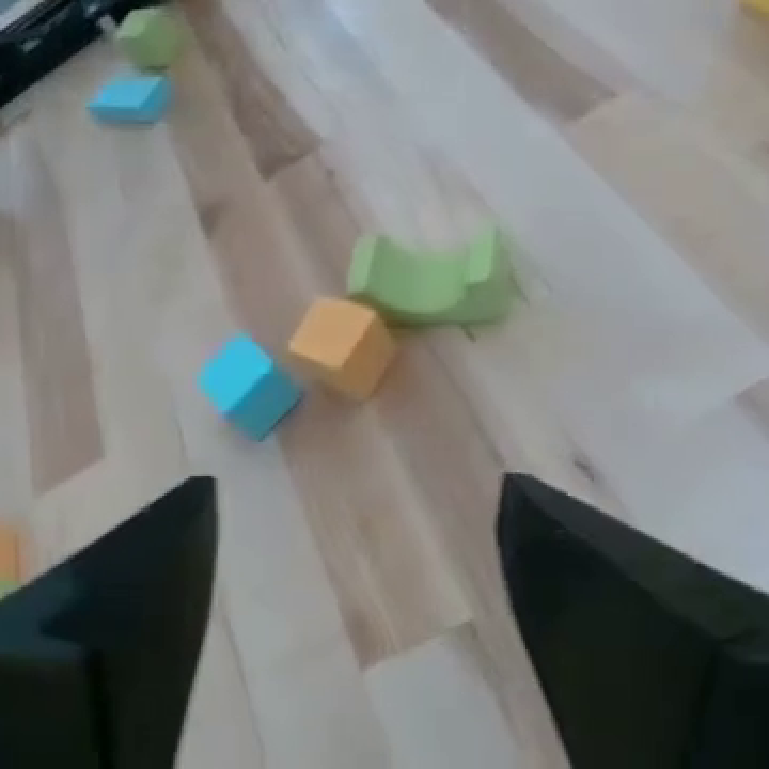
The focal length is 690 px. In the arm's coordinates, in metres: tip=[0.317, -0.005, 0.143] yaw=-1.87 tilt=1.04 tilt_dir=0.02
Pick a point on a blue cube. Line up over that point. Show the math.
Blue cube: at (246, 385)
Going straight down, the gripper lands at: (547, 682)
Gap right in the picture ≈ -0.092 m
Gap up in the picture ≈ 0.118 m
Picture right, in the arm's axes = (cos(yaw), sin(yaw)) = (cos(-1.87), sin(-1.87)) = (-0.295, -0.956)
Picture up, in the arm's axes = (-sin(yaw), cos(yaw)) = (0.956, -0.295)
Move = gap right × picture right + gap up × picture up = -0.092 × (-0.295, -0.956) + 0.118 × (0.956, -0.295) = (0.140, 0.053) m
Goal = tip + move = (0.317, -0.005) + (0.140, 0.053) = (0.457, 0.048) m
Length of the move = √(0.140² + 0.053²) = 0.150 m
Already lined up (within 0.02 m)? 0.150 ≥ 0.02, so no
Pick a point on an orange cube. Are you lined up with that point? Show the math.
Orange cube: at (338, 344)
Going straight down, the gripper lands at: (547, 682)
Gap right in the picture ≈ -0.050 m
Gap up in the picture ≈ 0.124 m
Picture right, in the arm's axes = (cos(yaw), sin(yaw)) = (cos(-1.87), sin(-1.87)) = (-0.295, -0.956)
Picture up, in the arm's axes = (-sin(yaw), cos(yaw)) = (0.956, -0.295)
Move = gap right × picture right + gap up × picture up = -0.050 × (-0.295, -0.956) + 0.124 × (0.956, -0.295) = (0.133, 0.011) m
Goal = tip + move = (0.317, -0.005) + (0.133, 0.011) = (0.450, 0.006) m
Length of the move = √(0.133² + 0.011²) = 0.133 m
Lined up (within 0.02 m)? 0.133 ≥ 0.02, so no
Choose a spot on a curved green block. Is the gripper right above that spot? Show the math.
Curved green block: at (432, 272)
Going straight down, the gripper lands at: (547, 682)
Gap right in the picture ≈ -0.012 m
Gap up in the picture ≈ 0.161 m
Picture right, in the arm's axes = (cos(yaw), sin(yaw)) = (cos(-1.87), sin(-1.87)) = (-0.295, -0.956)
Picture up, in the arm's axes = (-sin(yaw), cos(yaw)) = (0.956, -0.295)
Move = gap right × picture right + gap up × picture up = -0.012 × (-0.295, -0.956) + 0.161 × (0.956, -0.295) = (0.157, -0.036) m
Goal = tip + move = (0.317, -0.005) + (0.157, -0.036) = (0.474, -0.041) m
Length of the move = √(0.157² + (-0.036)²) = 0.161 m
Lined up (within 0.02 m)? 0.161 ≥ 0.02, so no
